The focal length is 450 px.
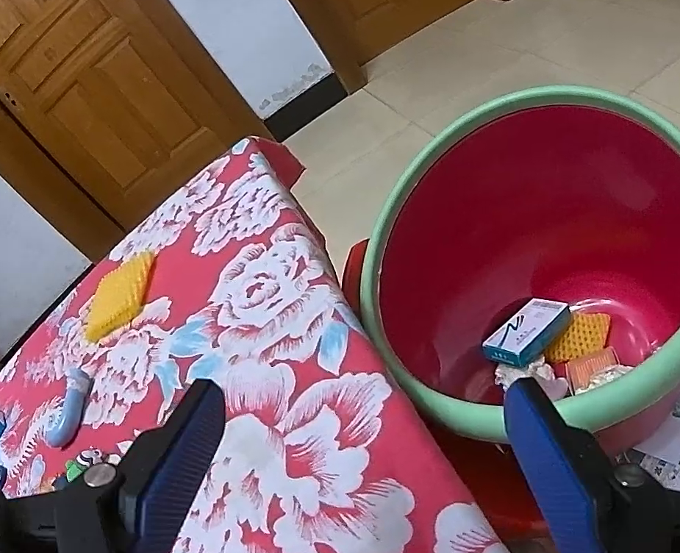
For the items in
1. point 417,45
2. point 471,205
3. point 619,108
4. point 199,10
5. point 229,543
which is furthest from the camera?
point 417,45

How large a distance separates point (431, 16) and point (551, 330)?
1933mm

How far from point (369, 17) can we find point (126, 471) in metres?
2.09

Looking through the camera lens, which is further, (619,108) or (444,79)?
(444,79)

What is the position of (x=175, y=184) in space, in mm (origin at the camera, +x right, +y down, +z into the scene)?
(-777, -428, 1996)

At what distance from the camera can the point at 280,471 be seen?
199 millimetres

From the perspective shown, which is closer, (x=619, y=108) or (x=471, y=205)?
(x=619, y=108)

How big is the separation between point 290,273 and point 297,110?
161.1 centimetres

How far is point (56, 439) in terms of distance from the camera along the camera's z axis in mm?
304

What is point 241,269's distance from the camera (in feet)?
1.06

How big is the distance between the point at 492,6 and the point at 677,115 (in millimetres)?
1217

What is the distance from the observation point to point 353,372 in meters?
0.21

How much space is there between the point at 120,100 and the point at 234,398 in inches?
74.52

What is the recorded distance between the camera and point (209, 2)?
1381mm

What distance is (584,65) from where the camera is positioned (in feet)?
3.73

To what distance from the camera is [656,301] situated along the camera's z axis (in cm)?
36.2

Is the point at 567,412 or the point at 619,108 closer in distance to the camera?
the point at 567,412

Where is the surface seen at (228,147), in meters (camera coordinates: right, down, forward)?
(-0.509, -0.579, 1.941)

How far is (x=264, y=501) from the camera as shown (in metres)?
0.19

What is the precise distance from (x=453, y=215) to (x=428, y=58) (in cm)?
154.2

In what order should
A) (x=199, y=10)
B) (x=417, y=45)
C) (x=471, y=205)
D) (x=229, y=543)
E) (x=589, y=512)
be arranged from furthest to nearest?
1. (x=417, y=45)
2. (x=199, y=10)
3. (x=471, y=205)
4. (x=229, y=543)
5. (x=589, y=512)

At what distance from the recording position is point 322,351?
0.23 m

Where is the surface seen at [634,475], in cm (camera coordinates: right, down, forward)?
(5.5, 3.9, 6.7)
